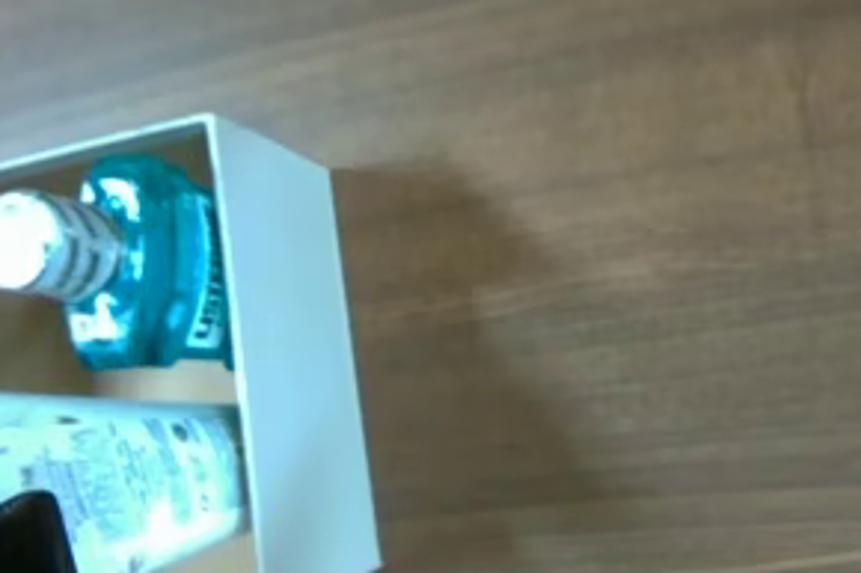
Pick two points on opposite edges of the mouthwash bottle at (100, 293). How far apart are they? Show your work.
True size ≈ 7.1 cm
Opposite edges: (94, 166), (104, 370)
Apparent size = √((104 − 94)² + (370 − 166)²) = 204 px
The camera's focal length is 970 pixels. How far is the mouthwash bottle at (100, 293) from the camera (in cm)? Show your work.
Distance = focal length × true size ÷ apparent size = 970 × 7.1 ÷ 204 = 33.8 cm
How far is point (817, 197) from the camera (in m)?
0.417
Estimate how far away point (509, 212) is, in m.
0.445
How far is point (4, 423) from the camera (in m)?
0.279
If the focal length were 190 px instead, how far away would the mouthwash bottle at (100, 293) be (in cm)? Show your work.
Distance = focal length × true size ÷ apparent size = 190 × 7.1 ÷ 204 = 6.6 cm
